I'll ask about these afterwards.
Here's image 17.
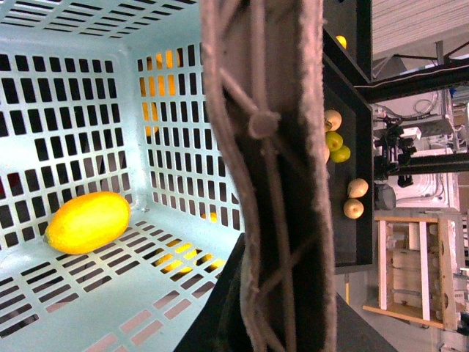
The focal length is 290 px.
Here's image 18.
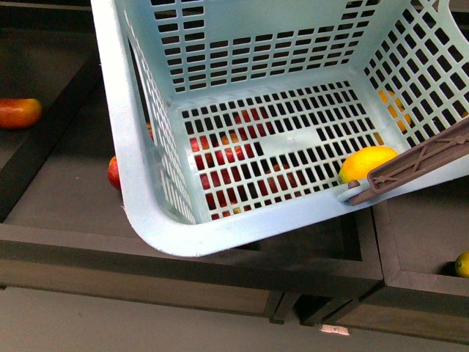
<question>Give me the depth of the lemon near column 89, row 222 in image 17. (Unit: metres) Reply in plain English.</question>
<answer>About 0.281 m.</answer>
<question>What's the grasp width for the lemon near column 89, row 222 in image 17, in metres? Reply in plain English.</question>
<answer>0.055 m</answer>
